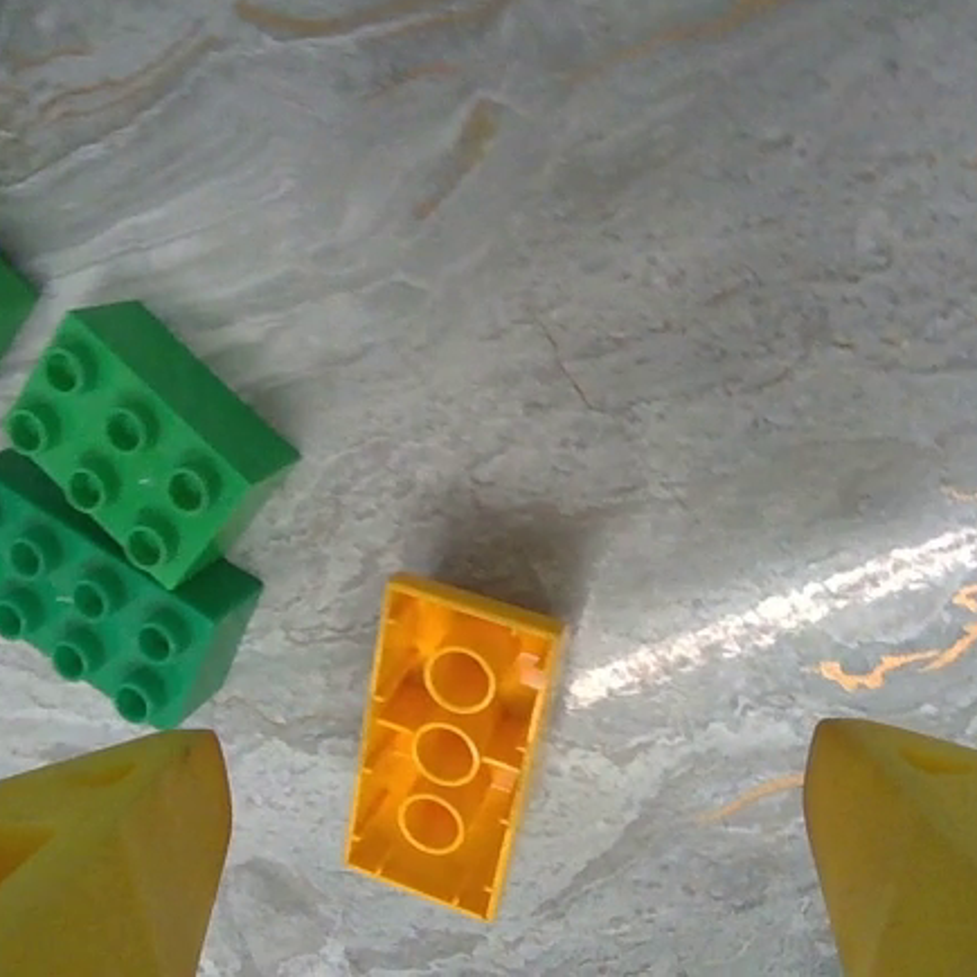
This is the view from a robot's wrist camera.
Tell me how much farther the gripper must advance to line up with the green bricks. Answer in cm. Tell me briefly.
I'd say 8.1 centimeters.
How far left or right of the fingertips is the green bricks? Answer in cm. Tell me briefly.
My estimate is 7.4 centimeters to the left.
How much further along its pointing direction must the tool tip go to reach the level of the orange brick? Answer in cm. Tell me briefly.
Close to 5.4 centimeters.
